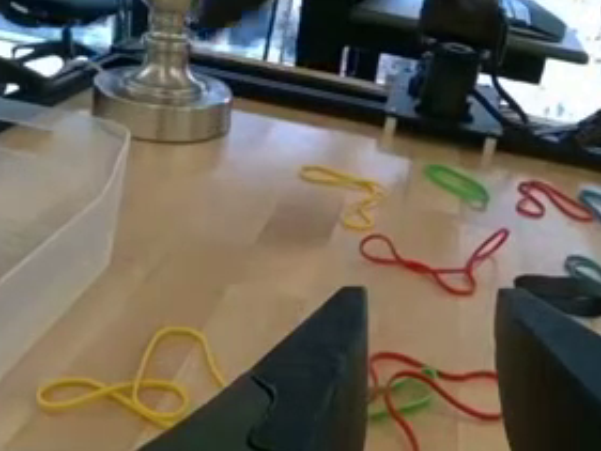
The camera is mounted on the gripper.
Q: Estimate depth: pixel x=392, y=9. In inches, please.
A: About 41.1 inches.
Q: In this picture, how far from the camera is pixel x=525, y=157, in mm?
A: About 720 millimetres.
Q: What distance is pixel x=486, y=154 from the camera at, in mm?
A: About 701 millimetres.
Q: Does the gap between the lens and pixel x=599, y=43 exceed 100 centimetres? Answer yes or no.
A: Yes.
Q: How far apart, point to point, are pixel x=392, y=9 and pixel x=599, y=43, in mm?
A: About 2065 millimetres.
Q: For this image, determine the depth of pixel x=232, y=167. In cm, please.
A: About 58.0 centimetres.
